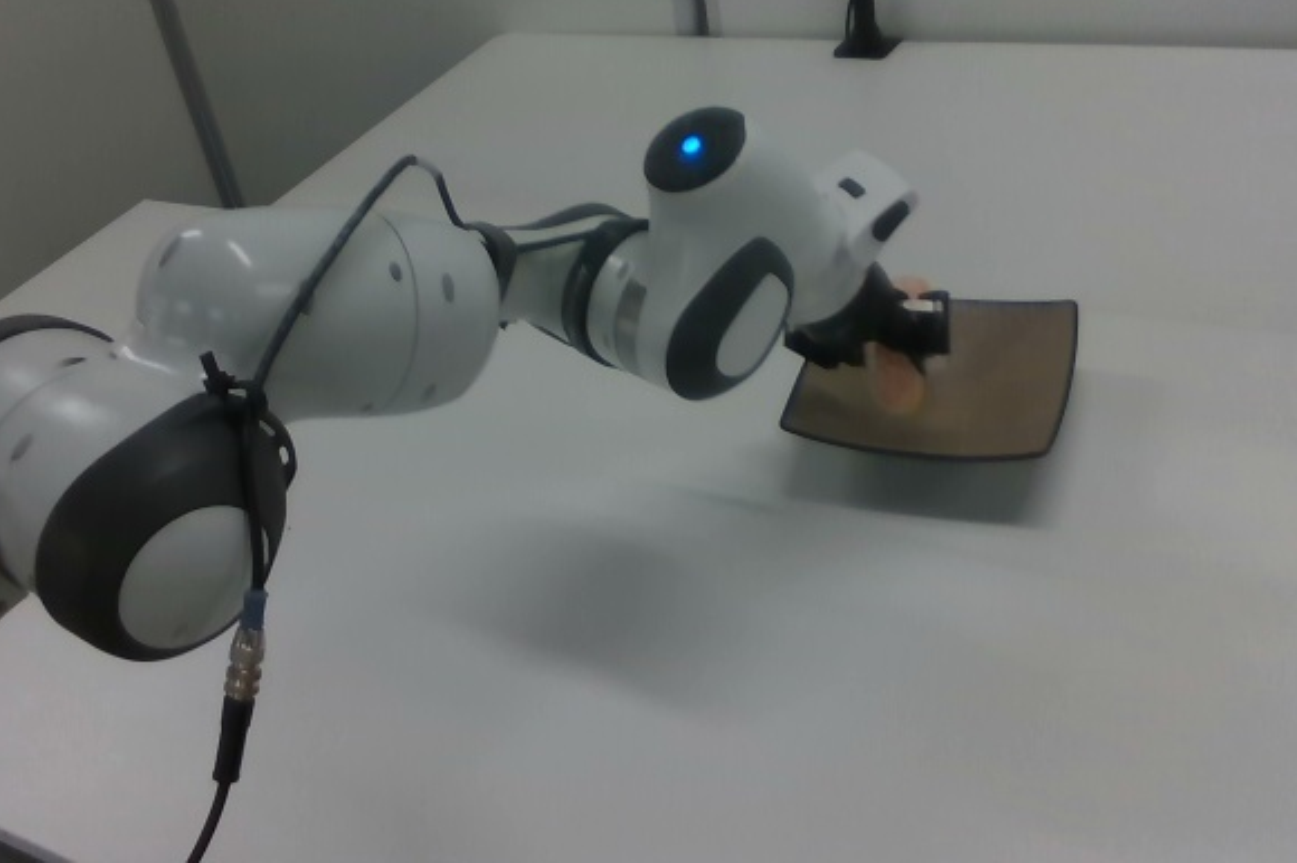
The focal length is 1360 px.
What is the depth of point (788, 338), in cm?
105.9
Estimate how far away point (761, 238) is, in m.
0.85
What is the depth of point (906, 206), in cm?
93.1
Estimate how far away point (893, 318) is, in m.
1.00
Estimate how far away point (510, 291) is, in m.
0.87
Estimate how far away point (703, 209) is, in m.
0.82
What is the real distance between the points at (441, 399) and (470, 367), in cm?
2.3
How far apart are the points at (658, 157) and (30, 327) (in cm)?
38.2
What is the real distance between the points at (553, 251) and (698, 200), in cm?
11.9
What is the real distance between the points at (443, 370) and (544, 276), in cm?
22.2
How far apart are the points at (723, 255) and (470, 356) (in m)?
0.21
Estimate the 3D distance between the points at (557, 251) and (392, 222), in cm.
22.8
